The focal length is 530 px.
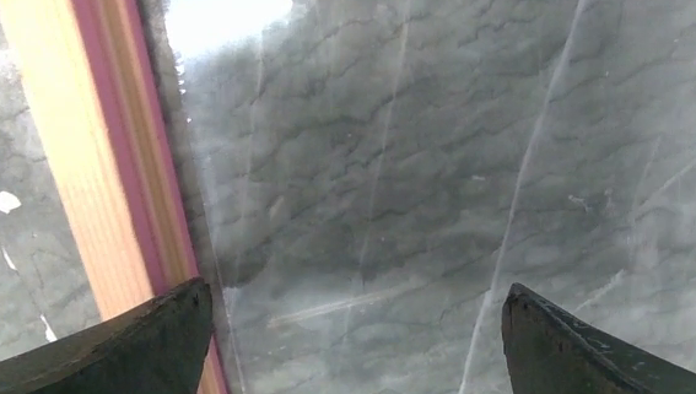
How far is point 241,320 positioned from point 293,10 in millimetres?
92

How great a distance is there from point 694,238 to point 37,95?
0.580ft

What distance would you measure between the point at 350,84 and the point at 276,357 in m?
0.090

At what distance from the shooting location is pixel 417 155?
0.143m

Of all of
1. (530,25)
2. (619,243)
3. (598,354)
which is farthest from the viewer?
(619,243)

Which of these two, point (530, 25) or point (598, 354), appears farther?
point (530, 25)

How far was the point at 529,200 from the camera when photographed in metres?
0.147

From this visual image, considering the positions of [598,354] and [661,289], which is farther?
[661,289]

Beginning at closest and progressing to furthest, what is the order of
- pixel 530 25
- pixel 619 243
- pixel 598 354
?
pixel 598 354
pixel 530 25
pixel 619 243

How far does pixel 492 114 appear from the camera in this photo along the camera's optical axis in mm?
138

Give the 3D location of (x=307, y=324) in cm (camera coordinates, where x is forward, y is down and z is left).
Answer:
(16.4, 4.0, 1.2)

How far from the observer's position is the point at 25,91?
5.46 inches

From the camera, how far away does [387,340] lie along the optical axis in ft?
0.543

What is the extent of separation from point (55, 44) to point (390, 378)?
131mm

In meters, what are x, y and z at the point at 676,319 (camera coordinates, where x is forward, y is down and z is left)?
(0.161, 0.039, -0.105)

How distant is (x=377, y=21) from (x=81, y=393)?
0.100 metres

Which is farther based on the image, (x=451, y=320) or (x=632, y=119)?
(x=451, y=320)

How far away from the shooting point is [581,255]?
0.501 feet

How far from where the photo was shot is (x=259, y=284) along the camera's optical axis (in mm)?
159

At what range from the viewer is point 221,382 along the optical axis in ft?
0.559

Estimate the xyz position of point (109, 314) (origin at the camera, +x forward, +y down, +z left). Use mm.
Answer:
(143, 32, 63)

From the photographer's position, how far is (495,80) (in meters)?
0.135

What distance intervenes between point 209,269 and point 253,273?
0.51 inches
